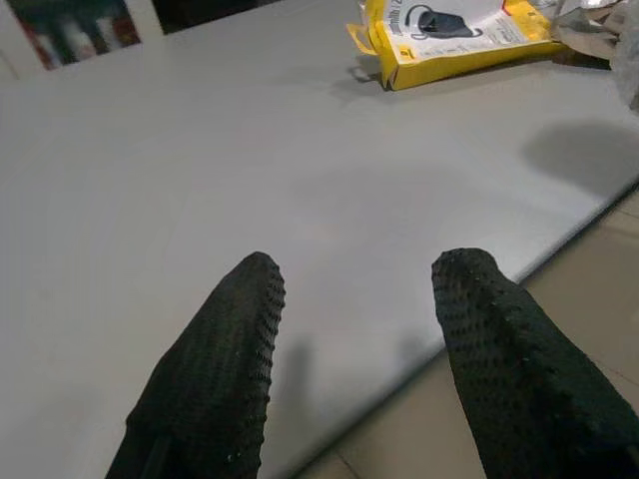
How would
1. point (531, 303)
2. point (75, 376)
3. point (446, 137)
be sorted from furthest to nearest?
1. point (446, 137)
2. point (75, 376)
3. point (531, 303)

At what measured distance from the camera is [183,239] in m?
0.246

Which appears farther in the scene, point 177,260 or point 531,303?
point 177,260

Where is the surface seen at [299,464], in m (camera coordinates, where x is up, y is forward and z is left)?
(-0.080, 0.143, 0.009)

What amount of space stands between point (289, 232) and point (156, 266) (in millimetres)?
77

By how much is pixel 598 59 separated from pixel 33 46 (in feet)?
3.550

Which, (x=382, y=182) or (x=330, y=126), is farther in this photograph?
(x=330, y=126)

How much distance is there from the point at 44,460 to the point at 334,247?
0.500ft

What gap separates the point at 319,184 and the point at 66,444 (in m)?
0.189

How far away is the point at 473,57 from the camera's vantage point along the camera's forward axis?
0.360 metres

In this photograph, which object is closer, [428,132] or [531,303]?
[531,303]

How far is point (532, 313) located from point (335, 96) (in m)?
0.343

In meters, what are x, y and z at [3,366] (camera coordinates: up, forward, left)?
(-0.059, 0.188, 0.149)

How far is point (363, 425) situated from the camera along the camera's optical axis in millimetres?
151

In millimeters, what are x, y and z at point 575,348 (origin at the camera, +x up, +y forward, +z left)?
(-17, 62, -38)

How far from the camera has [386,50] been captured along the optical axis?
14.06 inches

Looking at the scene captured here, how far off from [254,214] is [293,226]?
0.099 ft

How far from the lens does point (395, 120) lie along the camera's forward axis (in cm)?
32.6

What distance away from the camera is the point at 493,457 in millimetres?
71

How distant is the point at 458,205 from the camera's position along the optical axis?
9.32 inches

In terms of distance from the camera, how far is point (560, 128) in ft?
0.933

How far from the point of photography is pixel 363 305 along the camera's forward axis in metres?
0.190

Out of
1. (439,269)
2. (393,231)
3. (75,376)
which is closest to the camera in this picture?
(439,269)
